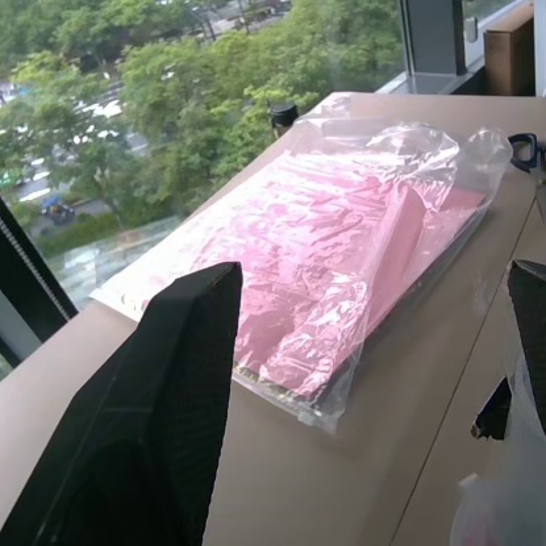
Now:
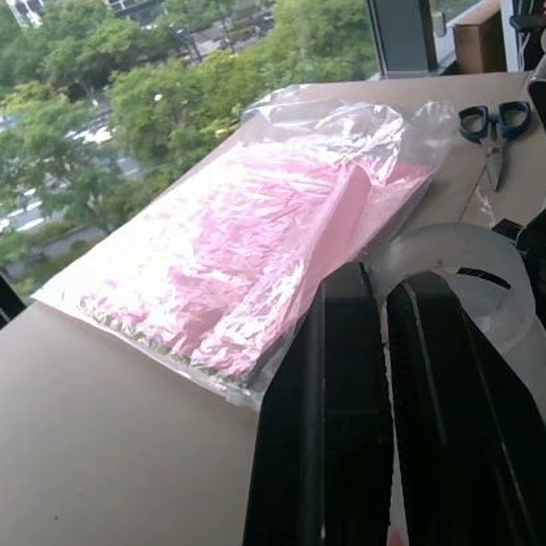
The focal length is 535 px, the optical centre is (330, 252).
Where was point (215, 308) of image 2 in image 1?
[277, 325]
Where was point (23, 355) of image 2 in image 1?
[85, 358]
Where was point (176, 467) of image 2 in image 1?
[256, 485]
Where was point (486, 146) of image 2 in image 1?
[535, 177]
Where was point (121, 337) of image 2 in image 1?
hidden
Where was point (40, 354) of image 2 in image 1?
[103, 358]
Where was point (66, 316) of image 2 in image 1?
[128, 319]
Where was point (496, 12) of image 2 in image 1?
[528, 20]
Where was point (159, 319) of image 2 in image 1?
hidden
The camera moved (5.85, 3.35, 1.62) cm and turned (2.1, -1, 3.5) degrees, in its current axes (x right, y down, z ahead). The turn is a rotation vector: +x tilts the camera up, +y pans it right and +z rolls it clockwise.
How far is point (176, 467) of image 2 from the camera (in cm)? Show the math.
In image 1: (256, 485)
Lens distortion: small
Corrected for the turn = (256, 485) rotated by (-2.1, 1, -3.5) degrees = (279, 512)
Parallax in x = 279 - 176 = 103 px
Pixels from centre = 279 - 330 = -51 px
Depth = (focal length * move right - pixels from centre * move ahead) / parallax = (535 * 5.85 - (-51) * 1.62) / 103 = (3129.75 - (-82.62)) / 103 = 3212.37 / 103 = 31.2 cm
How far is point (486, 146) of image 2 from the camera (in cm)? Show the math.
In image 1: (535, 177)
Lens distortion: small
Corrected for the turn = (535, 177) rotated by (-2.1, 1, -3.5) degrees = (540, 184)
Parallax in x = 540 - 486 = 54 px
Pixels from centre = 540 - 330 = 210 px
Depth = (focal length * move right - pixels from centre * move ahead) / parallax = (535 * 5.85 - 210 * 1.62) / 54 = (3129.75 - 340.2) / 54 = 2789.55 / 54 = 51.7 cm
